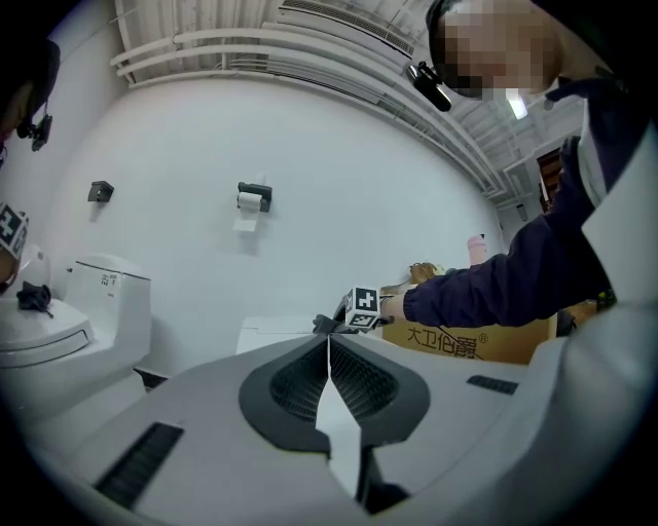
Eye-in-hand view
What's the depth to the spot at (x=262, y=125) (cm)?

~83.1 cm

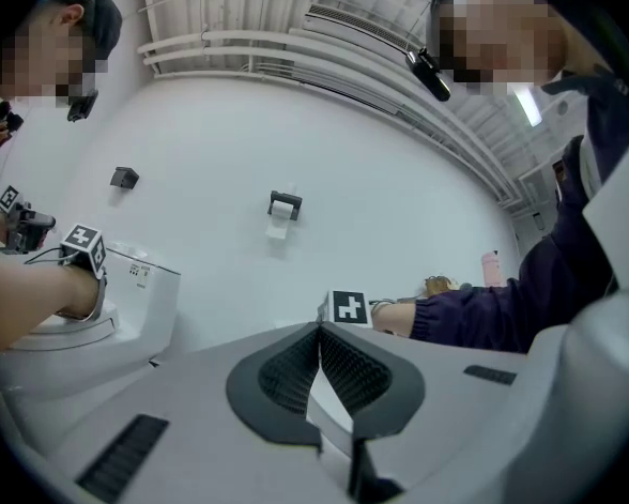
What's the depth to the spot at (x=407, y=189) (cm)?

~119.8 cm

